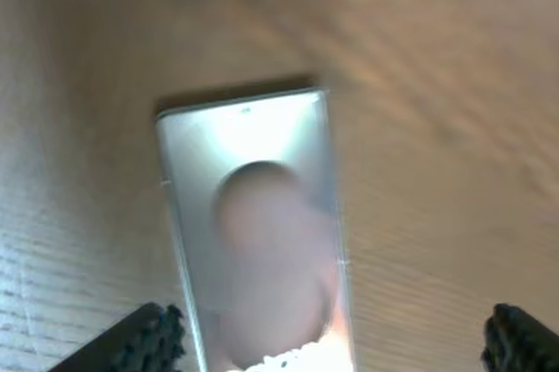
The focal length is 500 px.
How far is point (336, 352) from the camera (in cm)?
25.6
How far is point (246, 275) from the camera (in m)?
0.229
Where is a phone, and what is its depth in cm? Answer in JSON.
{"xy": [246, 148], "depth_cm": 21.8}
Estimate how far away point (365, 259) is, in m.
0.271
